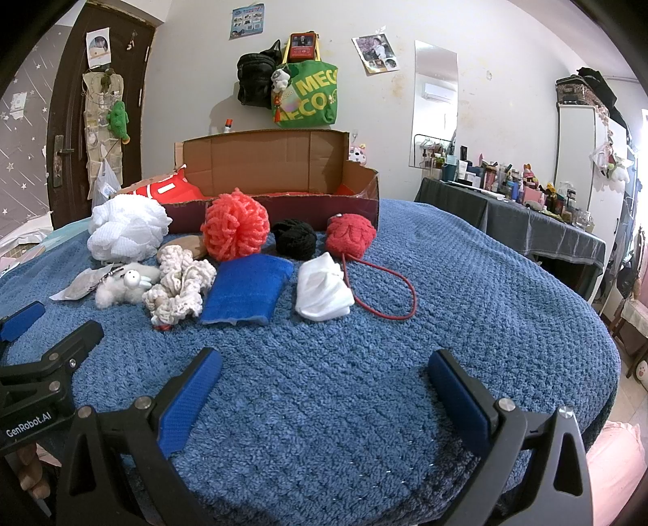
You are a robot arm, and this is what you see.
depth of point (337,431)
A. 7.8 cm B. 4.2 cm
A
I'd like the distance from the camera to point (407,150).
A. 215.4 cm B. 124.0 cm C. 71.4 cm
B
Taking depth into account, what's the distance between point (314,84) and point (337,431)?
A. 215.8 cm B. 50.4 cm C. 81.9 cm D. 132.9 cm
D
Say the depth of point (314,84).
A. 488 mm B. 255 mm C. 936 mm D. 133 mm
C
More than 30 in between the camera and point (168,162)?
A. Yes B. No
A
